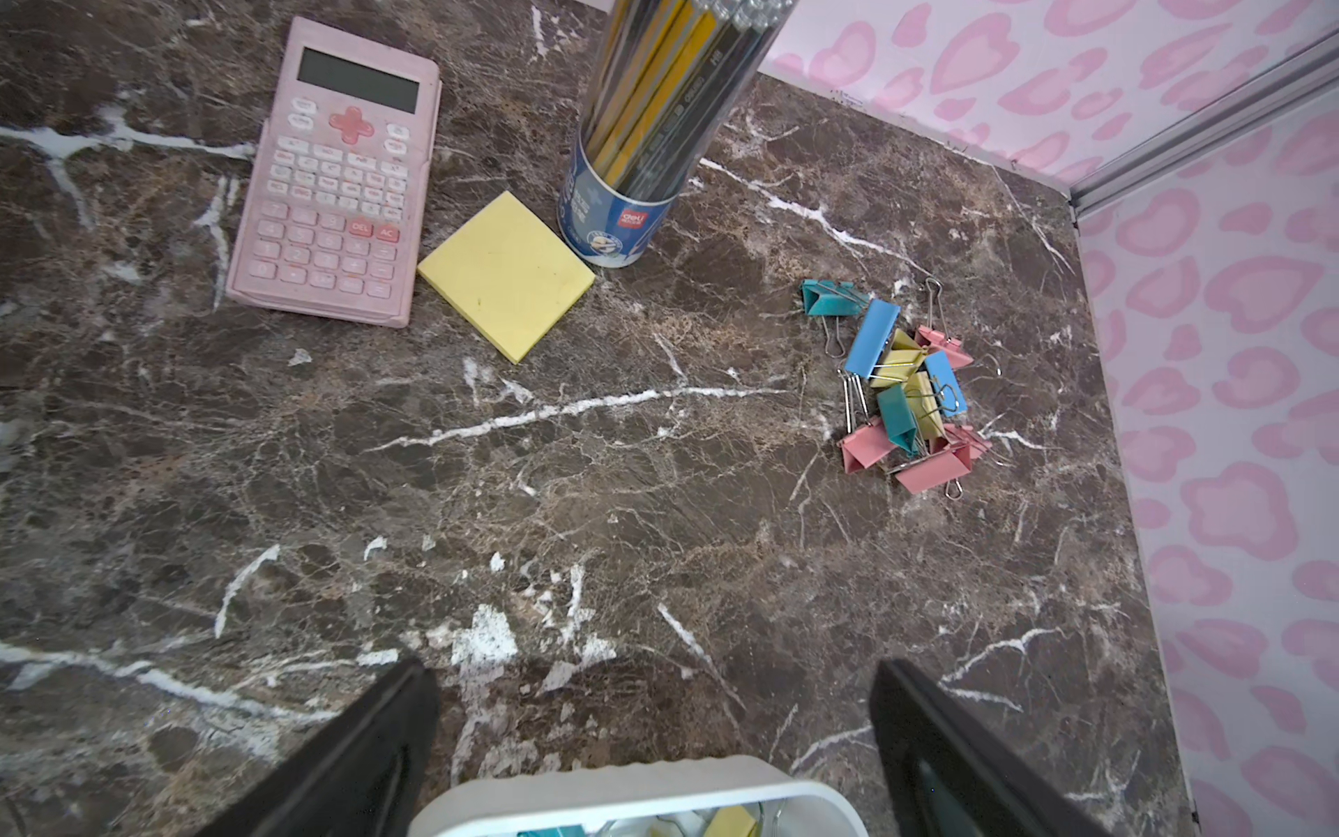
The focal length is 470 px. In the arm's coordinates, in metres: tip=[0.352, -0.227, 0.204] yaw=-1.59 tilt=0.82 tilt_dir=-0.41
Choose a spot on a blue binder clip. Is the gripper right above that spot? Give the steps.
Blue binder clip: at (830, 298)
Going straight down, the gripper lands at: (527, 604)
Offset right in the image ~ 0.213 m
Offset up in the image ~ 0.206 m
Image right, in the arm's axes = (cos(yaw), sin(yaw)) = (cos(-1.59), sin(-1.59)) = (-0.019, -1.000)
Image up, in the arm's axes = (-sin(yaw), cos(yaw)) = (1.000, -0.019)
Move = offset right * image right + offset up * image up = 0.213 * (-0.019, -1.000) + 0.206 * (1.000, -0.019) = (0.202, -0.217) m
Goal = tip + move = (0.352, -0.227) + (0.202, -0.217) = (0.554, -0.444) m
Distance to move = sqrt(0.202**2 + (-0.217)**2) = 0.296 m
Lined up (within 0.02 m)? 0.296 >= 0.02, so no
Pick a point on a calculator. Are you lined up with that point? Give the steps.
Calculator: at (332, 213)
Going straight down, the gripper lands at: (527, 604)
Offset right in the image ~ -0.119 m
Offset up in the image ~ 0.192 m
Image right, in the arm's axes = (cos(yaw), sin(yaw)) = (cos(-1.59), sin(-1.59)) = (-0.019, -1.000)
Image up, in the arm's axes = (-sin(yaw), cos(yaw)) = (1.000, -0.019)
Move = offset right * image right + offset up * image up = -0.119 * (-0.019, -1.000) + 0.192 * (1.000, -0.019) = (0.194, 0.115) m
Goal = tip + move = (0.352, -0.227) + (0.194, 0.115) = (0.546, -0.112) m
Distance to move = sqrt(0.194**2 + 0.115**2) = 0.226 m
Lined up (within 0.02 m)? 0.226 >= 0.02, so no
